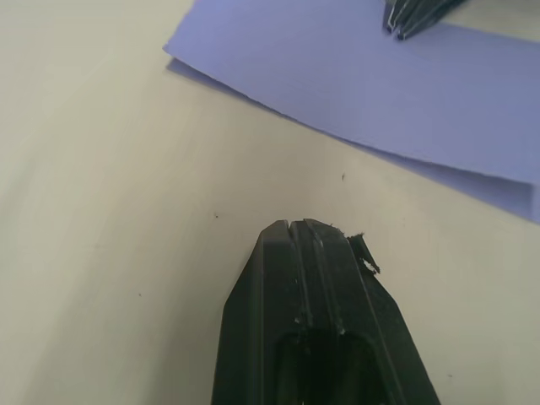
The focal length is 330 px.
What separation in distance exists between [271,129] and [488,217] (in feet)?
0.245

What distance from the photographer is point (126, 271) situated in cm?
9.2

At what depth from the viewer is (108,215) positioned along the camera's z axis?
10.0 centimetres

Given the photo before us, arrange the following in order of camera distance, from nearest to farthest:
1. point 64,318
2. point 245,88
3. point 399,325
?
1. point 399,325
2. point 64,318
3. point 245,88

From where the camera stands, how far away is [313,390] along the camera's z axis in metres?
0.058

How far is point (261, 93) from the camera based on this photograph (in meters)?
0.119

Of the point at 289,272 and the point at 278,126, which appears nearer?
the point at 289,272

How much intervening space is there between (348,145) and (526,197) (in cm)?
5.8

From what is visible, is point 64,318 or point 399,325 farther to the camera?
point 64,318

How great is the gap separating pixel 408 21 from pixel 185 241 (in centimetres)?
11.6

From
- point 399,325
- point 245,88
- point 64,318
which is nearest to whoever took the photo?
point 399,325

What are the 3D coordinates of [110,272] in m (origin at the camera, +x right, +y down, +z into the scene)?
(-0.045, 0.020, 0.092)

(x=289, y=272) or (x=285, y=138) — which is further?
(x=285, y=138)

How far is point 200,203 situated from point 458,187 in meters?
0.082

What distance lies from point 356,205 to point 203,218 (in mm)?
47

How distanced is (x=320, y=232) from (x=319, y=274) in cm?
1.3

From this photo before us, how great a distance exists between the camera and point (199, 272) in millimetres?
93

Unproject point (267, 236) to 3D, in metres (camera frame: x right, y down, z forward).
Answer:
(-0.001, 0.008, 0.077)

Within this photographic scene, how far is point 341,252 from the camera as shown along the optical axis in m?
0.068

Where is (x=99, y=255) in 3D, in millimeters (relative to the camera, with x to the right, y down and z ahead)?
(-49, 15, 94)

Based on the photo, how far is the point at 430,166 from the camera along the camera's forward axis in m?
0.109

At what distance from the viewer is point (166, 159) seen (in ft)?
0.358

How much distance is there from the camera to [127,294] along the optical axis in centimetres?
9.0
